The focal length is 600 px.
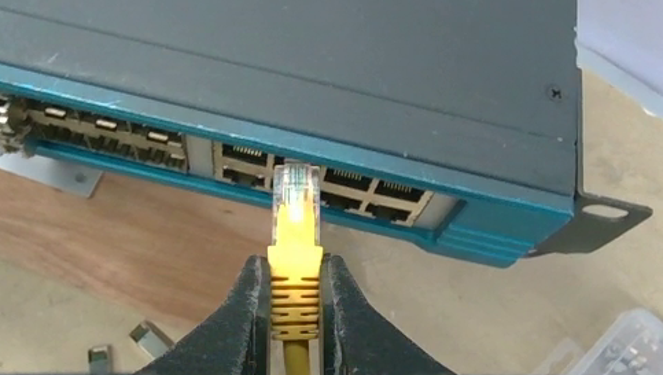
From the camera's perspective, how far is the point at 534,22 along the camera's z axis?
6.88 inches

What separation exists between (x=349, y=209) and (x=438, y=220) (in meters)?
0.026

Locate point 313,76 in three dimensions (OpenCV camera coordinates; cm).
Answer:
(-0.5, -2.9, 15.6)

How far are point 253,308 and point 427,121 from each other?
0.070 meters

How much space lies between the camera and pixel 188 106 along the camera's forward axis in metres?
0.148

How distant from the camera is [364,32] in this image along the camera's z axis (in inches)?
6.48

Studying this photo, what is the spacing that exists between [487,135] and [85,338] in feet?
1.166

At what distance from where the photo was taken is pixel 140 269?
0.422 meters

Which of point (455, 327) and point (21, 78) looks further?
point (455, 327)

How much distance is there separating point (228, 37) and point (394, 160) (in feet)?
0.179

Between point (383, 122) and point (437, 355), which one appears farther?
point (437, 355)

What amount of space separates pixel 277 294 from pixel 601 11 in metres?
0.482

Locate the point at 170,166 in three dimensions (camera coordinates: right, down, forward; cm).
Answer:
(-4.7, -0.6, 17.4)

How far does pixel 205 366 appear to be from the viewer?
8.4 cm

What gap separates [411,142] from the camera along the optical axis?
0.497 feet

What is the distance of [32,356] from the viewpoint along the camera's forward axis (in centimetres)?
40.6

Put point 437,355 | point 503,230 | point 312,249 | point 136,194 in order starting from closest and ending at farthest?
point 312,249
point 503,230
point 437,355
point 136,194

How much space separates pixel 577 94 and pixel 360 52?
0.198 feet

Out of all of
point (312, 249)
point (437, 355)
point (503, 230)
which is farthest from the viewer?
point (437, 355)

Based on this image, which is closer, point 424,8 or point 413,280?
point 424,8

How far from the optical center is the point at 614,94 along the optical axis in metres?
0.500

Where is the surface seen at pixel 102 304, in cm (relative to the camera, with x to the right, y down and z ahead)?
(-16.7, 8.5, 42.4)

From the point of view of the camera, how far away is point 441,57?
165 mm
